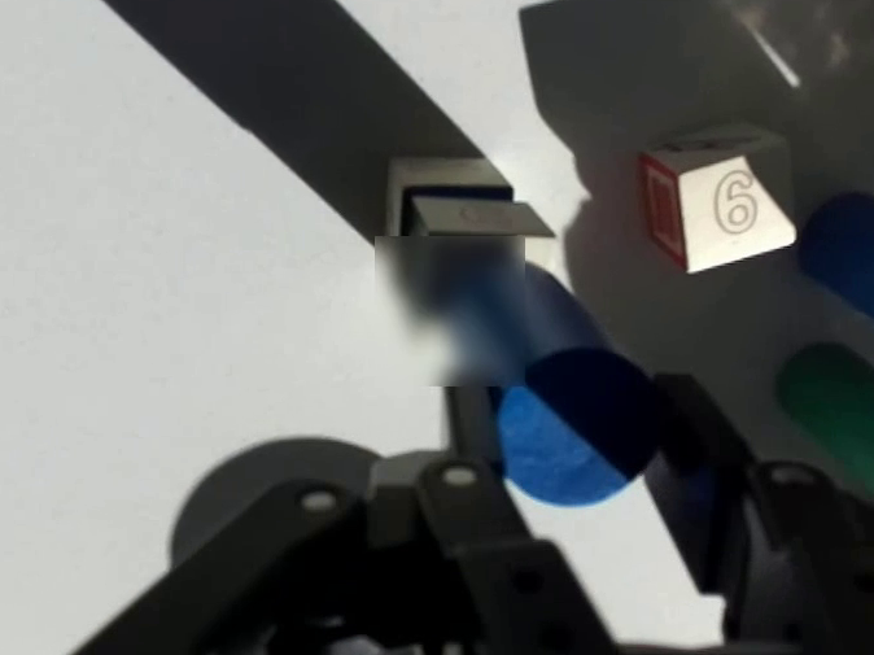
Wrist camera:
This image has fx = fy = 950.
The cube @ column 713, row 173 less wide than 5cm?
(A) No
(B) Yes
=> (B)
